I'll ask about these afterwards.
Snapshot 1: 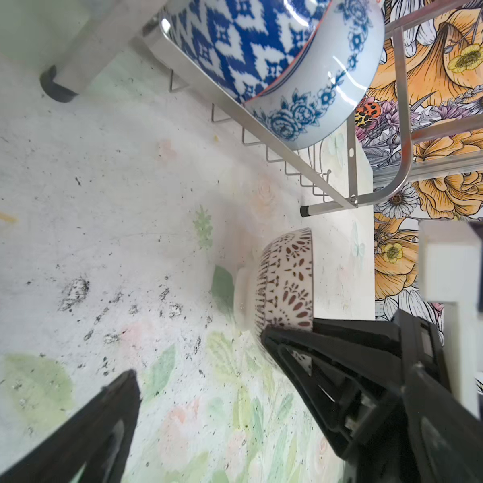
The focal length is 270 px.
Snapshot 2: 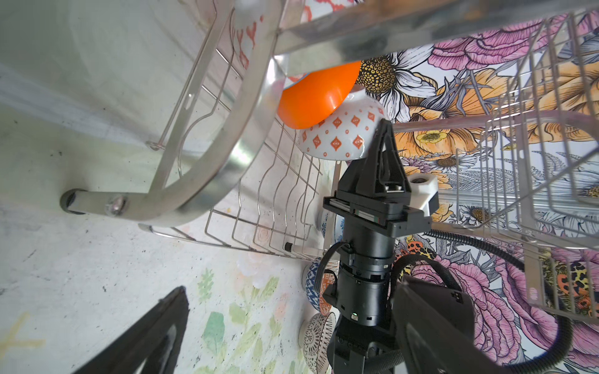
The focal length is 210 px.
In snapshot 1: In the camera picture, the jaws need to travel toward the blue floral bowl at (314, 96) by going up.
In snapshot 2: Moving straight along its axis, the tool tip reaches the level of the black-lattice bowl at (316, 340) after 17.6 centimetres.
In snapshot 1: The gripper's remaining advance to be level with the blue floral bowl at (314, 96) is 13.1 centimetres.
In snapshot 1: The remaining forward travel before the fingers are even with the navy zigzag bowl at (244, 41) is 9.2 centimetres.
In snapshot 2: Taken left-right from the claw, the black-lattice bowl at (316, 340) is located 5.1 centimetres to the right.
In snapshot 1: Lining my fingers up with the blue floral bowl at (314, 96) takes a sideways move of 2.9 centimetres to the right.
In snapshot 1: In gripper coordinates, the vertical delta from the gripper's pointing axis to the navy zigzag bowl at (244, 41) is 10.6 centimetres up.
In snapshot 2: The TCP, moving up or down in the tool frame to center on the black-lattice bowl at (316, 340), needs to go 36.2 centimetres down.
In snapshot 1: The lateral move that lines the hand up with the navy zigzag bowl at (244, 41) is 1.2 centimetres to the left.
